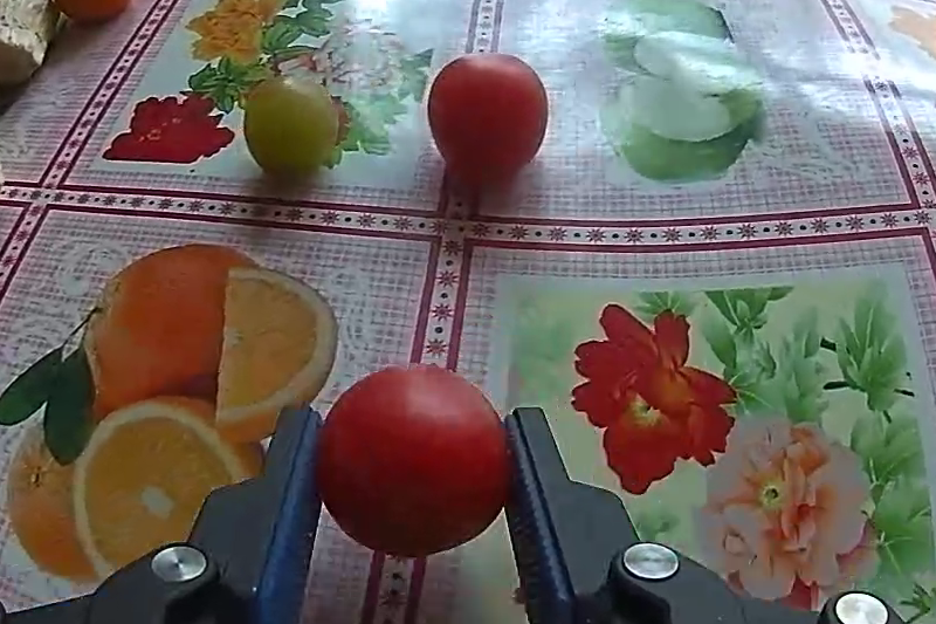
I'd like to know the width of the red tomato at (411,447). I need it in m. My estimate is 0.028 metres.
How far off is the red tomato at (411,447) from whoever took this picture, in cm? Around 9.9 centimetres.
